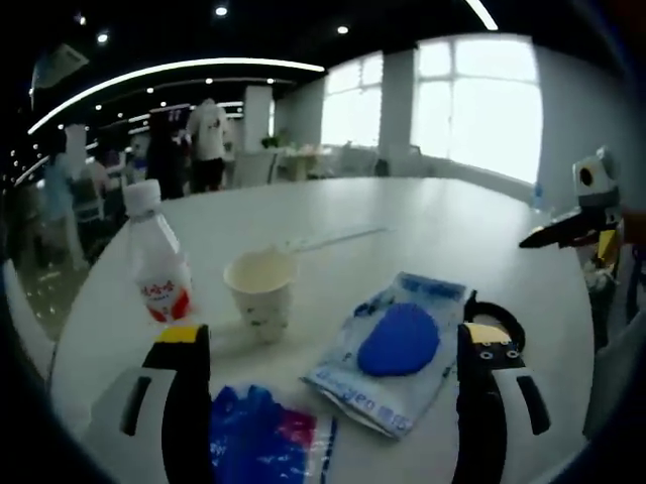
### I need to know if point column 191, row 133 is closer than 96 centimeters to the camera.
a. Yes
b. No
b. No

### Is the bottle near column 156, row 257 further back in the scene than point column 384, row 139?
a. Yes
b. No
b. No

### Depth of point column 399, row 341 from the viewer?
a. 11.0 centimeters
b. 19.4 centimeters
b. 19.4 centimeters

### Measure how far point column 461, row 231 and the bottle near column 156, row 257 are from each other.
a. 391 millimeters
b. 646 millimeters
b. 646 millimeters

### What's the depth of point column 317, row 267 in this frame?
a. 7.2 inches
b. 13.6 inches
b. 13.6 inches

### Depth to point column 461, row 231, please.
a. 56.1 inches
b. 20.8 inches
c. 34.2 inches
b. 20.8 inches

